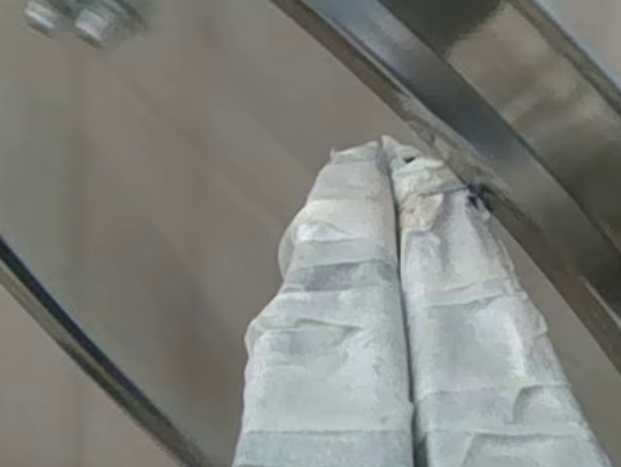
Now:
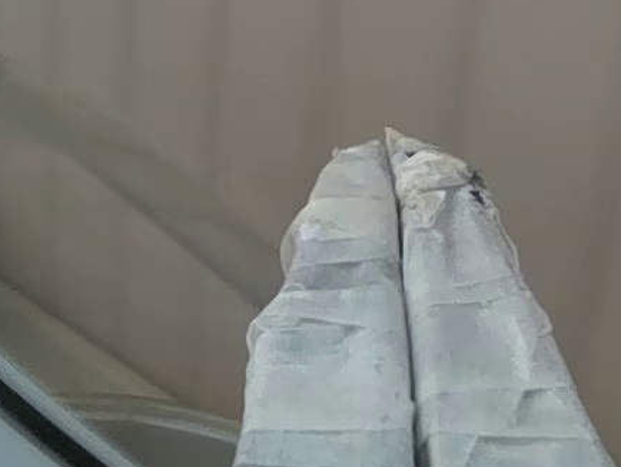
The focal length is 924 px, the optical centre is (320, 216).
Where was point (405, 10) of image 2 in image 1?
[263, 158]
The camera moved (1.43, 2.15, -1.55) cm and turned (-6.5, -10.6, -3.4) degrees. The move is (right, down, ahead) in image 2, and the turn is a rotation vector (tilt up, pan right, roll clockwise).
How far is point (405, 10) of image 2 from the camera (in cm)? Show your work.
In image 1: (263, 158)
Lens distortion: small
Corrected for the turn = (263, 158) rotated by (6.5, 10.6, 3.4) degrees = (442, 52)
Shift in y = 52 - 10 = 42 px
Pixels from centre = 52 - 216 = -164 px
Depth = (focal length * move down - pixels from centre * move ahead) / shift = (924 * 2.15 - (-164) * (-1.55)) / 42 = (1986.6 - 254.2) / 42 = 1732.4 / 42 = 41.2 cm
